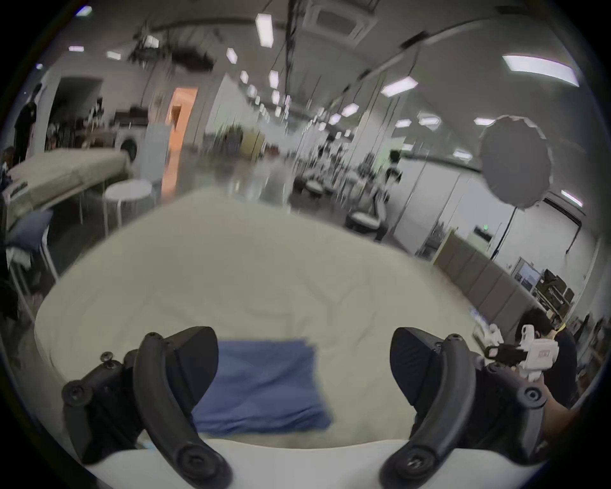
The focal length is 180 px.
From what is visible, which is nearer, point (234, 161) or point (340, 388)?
point (340, 388)

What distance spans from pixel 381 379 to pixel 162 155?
2.980m

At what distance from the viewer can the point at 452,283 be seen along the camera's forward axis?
115.8 centimetres

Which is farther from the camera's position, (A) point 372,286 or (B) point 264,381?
(A) point 372,286

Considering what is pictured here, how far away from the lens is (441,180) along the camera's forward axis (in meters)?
2.576

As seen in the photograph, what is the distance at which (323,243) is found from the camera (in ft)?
2.956

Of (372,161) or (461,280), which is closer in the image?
(461,280)

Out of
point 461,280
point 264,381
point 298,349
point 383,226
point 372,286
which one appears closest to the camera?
point 264,381

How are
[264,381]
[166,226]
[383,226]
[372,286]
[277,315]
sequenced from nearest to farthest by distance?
[264,381]
[277,315]
[166,226]
[372,286]
[383,226]

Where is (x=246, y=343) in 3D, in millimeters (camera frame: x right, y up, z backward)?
(-119, -199, -317)

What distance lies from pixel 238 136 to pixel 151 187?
484.6cm

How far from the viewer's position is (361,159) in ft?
18.651

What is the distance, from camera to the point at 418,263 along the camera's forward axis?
1285 millimetres

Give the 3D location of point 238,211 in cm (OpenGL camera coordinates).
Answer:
(-34.0, 16.9, -86.7)

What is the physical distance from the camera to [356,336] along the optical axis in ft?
1.421

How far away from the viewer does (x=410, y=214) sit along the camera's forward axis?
3.324 metres

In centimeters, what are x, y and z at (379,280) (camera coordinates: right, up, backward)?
(33.3, -16.0, -76.5)

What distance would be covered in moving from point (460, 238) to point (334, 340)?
1535 millimetres

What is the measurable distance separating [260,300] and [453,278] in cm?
155.5

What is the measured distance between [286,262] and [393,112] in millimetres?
7097

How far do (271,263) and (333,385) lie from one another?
16.29 inches

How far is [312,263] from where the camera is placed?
689 millimetres

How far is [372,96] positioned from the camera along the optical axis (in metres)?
4.742
